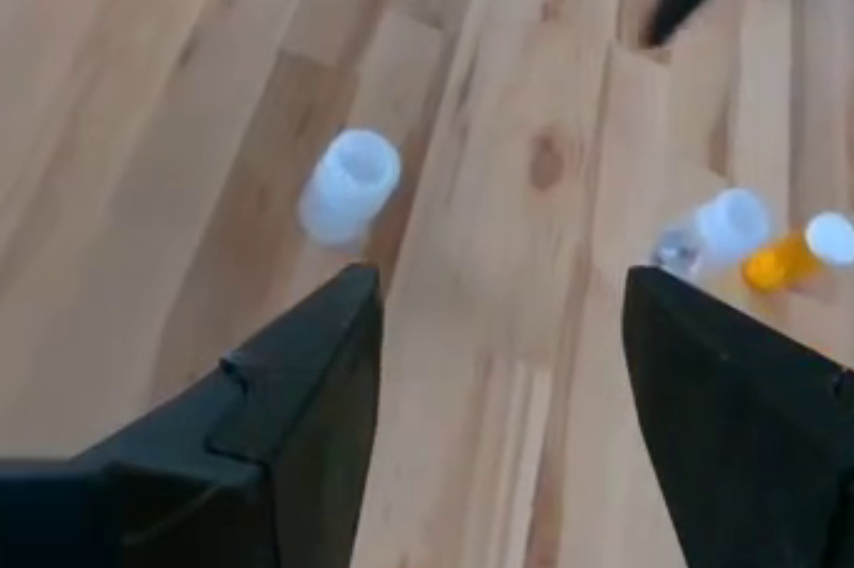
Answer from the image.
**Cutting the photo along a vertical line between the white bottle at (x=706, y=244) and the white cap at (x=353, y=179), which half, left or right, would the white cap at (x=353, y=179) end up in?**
left

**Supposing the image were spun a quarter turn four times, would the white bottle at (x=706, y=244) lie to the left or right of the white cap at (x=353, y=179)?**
right

